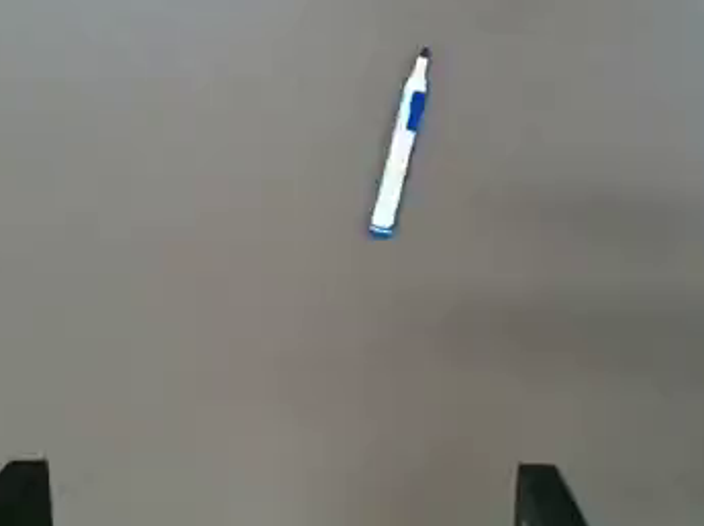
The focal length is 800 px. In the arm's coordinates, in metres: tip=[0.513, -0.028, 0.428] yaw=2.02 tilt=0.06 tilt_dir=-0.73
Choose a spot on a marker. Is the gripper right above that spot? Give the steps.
Marker: pixel (415, 86)
Going straight down, the gripper lands at: (361, 201)
Offset right in the picture ≈ 0.038 m
Offset up in the picture ≈ 0.082 m
Picture right, in the arm's axes = (cos(yaw), sin(yaw)) = (cos(2.02), sin(2.02)) = (-0.434, 0.901)
Picture up, in the arm's axes = (-sin(yaw), cos(yaw)) = (-0.901, -0.434)
Move = offset right * picture right + offset up * picture up = 0.038 * (-0.434, 0.901) + 0.082 * (-0.901, -0.434) = (-0.090, -0.001) m
New position = tip + move = (0.513, -0.028) + (-0.090, -0.001) = (0.423, -0.029) m
Length of the move = sqrt((-0.090)^2 + (-0.001)^2) = 0.090 m
Lined up (within 0.02 m)? 0.090 >= 0.02, so no
